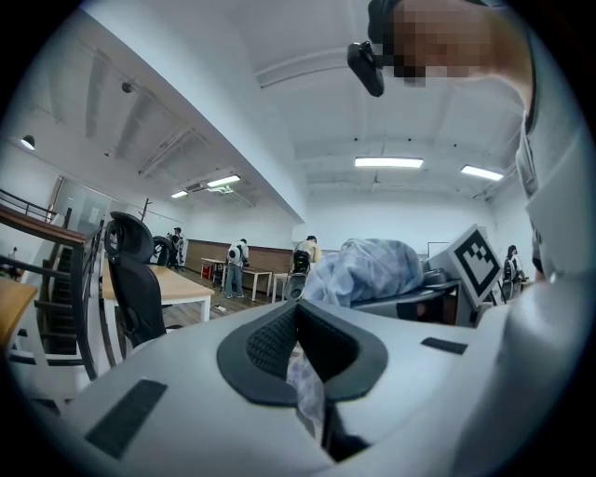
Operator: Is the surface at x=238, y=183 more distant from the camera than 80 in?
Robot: Yes
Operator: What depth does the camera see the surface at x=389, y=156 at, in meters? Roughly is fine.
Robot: Roughly 1.81 m
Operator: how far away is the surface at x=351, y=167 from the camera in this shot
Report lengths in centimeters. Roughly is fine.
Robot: Roughly 273 cm
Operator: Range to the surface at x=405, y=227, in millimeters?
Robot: Roughly 2773 mm
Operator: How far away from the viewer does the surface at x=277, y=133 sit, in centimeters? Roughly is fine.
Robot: Roughly 193 cm
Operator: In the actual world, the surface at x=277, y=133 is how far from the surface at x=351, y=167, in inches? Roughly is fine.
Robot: Roughly 66 in
